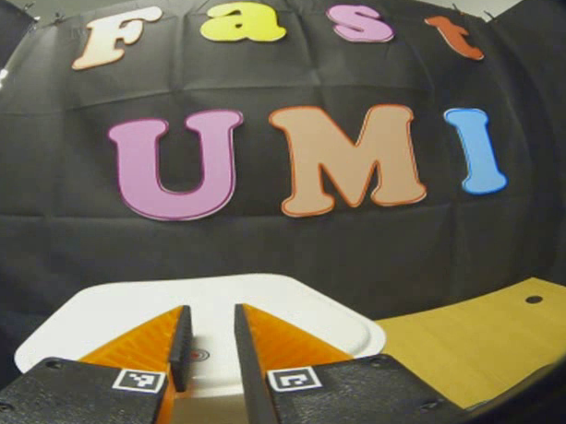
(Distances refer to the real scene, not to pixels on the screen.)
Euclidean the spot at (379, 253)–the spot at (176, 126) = 572 millimetres
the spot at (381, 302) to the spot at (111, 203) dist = 700 millimetres
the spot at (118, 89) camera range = 585 millimetres
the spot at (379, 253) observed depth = 653 millimetres
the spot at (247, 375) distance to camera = 89 millimetres
